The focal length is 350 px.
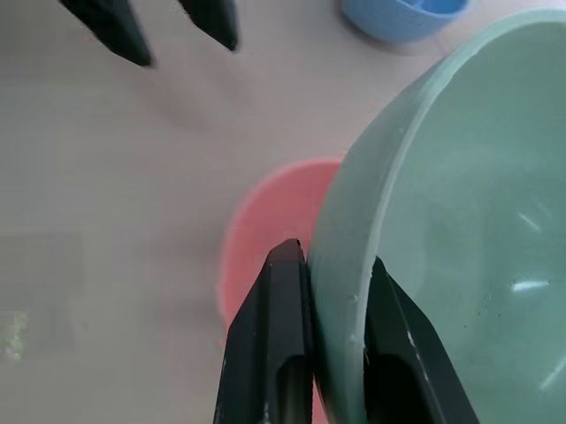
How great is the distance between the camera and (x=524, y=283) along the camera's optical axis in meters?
0.145

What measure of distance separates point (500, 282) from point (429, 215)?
49 mm

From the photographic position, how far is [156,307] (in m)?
0.190

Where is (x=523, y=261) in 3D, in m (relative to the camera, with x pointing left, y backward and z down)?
(-0.103, -0.145, 0.021)

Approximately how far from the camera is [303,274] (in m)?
0.072

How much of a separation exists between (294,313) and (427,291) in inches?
3.79

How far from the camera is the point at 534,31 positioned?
70mm

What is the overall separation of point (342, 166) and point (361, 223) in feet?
0.084

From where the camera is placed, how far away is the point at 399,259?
0.423ft

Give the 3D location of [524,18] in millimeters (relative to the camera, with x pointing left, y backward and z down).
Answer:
(-47, -65, -37)

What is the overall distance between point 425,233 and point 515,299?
0.053 m

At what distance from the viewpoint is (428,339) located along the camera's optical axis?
2.40 inches

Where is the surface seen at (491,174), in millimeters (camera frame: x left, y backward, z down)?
(-81, -132, -14)

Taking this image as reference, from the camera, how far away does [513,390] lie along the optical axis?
0.457 ft

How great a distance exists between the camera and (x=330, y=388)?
0.204ft

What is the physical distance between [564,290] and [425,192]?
0.257ft

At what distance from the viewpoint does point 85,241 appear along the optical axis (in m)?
0.193

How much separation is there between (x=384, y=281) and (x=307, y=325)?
19 mm

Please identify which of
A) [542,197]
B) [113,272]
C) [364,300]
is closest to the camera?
[364,300]

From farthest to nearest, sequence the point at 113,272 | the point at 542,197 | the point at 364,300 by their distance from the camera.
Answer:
the point at 113,272
the point at 542,197
the point at 364,300

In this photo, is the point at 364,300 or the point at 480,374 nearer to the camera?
the point at 364,300

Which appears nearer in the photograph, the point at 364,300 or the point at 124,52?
the point at 364,300
